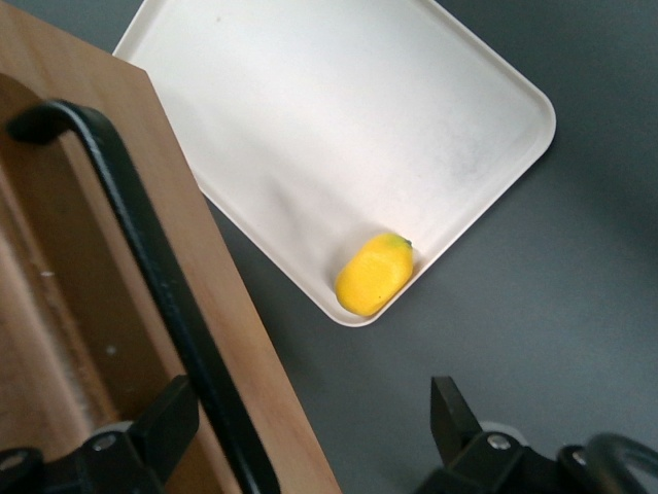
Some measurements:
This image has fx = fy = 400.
Input: Need depth of the spot at pixel (x=306, y=129) from the camera.
Output: 0.376 m
Input: how far away is the spot at pixel (x=625, y=166) from the camera in this shot
Output: 0.312 m
Input: Checking: how far is the handle near (x=135, y=227) from my camera right now?
Output: 0.134 m
Input: i need the depth for the spot at pixel (x=624, y=160)
Output: 0.312 m
Input: Camera-to-spot at pixel (x=406, y=106) range?
Output: 0.350 m
Input: What depth does the camera see the spot at pixel (x=417, y=273) at?
Output: 0.360 m
Input: The spot at pixel (x=141, y=371) is less than 0.2 m from camera, true?
Output: yes
Input: Could you tell me how far apart the handle near (x=135, y=227) and the spot at pixel (x=306, y=129) really are?
Output: 0.268 m
